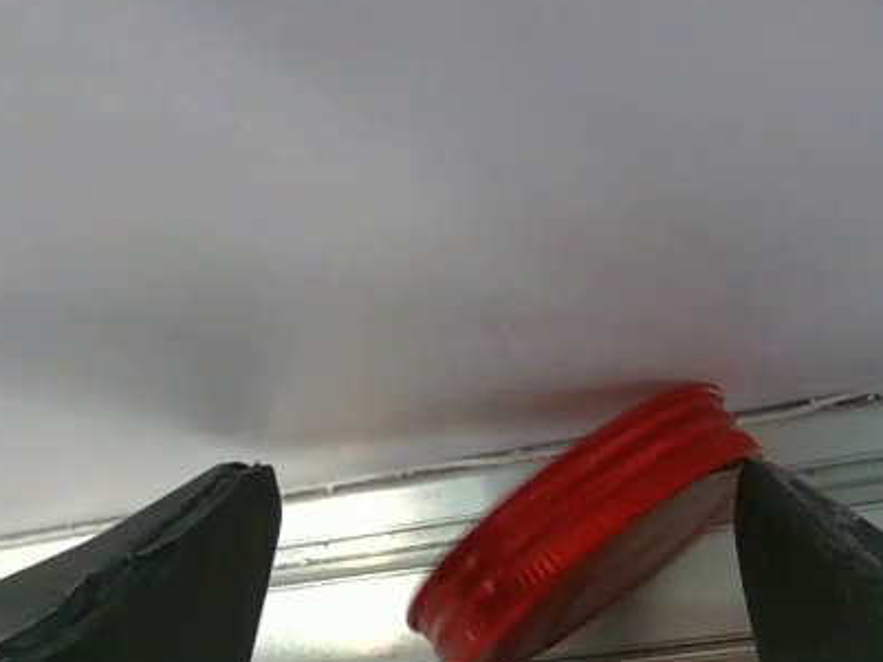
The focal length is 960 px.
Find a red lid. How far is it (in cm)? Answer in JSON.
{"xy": [630, 495], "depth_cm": 13.5}
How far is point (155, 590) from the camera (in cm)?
10.1
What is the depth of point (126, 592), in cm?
9.5
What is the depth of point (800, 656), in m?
0.12
